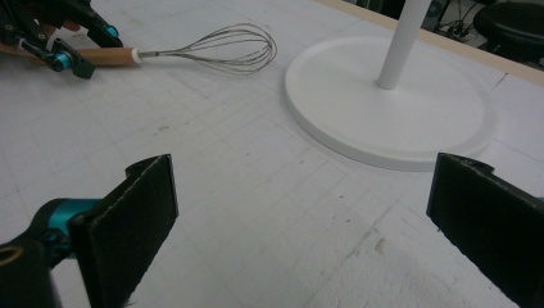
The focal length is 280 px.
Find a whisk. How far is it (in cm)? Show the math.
Pixel: (236, 49)
Opposite edges: (81, 48), (276, 48)
Span in pixels = 276 - 81 = 195 px
True span: about 24.3 cm
Depth = focal length * true span / span in pixels = 280 * 24.3 / 195 = 34.9 cm
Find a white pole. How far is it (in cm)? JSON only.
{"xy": [388, 73], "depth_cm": 26.7}
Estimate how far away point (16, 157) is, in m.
0.224
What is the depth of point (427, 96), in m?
0.268
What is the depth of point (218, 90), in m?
0.288
